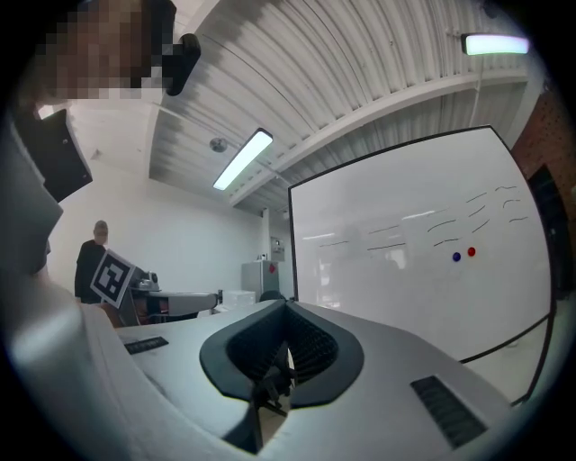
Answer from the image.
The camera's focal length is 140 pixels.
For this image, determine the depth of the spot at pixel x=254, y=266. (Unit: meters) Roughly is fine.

2.56

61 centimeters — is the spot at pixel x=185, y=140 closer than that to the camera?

nope

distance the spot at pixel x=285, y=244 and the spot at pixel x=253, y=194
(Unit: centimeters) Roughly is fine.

159

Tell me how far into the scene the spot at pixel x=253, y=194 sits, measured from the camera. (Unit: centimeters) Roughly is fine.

311

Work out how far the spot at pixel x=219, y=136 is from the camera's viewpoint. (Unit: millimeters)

1491

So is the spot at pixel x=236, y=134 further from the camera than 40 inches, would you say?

yep

